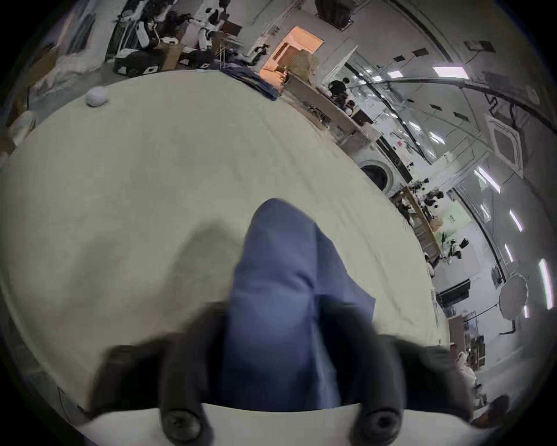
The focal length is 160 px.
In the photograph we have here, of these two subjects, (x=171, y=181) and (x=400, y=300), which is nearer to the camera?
(x=171, y=181)

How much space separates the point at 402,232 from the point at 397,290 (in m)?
0.603

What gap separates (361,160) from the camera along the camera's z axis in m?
1.286

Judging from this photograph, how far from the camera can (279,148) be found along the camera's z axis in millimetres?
351

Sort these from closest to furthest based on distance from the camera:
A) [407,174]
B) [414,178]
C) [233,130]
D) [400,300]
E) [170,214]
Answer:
[170,214] → [233,130] → [400,300] → [407,174] → [414,178]

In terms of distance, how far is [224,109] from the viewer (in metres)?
0.310

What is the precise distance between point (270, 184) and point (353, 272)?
219 mm

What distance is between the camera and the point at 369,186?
78.4cm

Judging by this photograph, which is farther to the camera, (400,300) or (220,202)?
(400,300)

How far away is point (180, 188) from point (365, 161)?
1.510 m

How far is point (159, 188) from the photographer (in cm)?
14.6

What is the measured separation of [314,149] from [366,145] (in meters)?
1.018

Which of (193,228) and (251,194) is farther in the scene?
(251,194)

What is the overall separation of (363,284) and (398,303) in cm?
20.7

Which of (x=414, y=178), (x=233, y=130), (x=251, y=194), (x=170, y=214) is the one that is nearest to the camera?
(x=170, y=214)

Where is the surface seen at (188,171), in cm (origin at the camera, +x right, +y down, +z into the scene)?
(-11.2, -6.4, 17.9)

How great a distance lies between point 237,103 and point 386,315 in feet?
2.145

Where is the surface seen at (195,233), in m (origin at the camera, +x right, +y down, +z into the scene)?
(-0.083, 0.009, 0.151)

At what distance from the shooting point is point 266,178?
0.265m

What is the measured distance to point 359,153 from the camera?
1248 millimetres

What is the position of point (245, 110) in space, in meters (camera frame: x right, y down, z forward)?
(-0.089, -0.299, 0.367)

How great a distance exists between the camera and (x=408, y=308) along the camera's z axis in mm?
387

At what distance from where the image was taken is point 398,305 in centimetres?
34.5
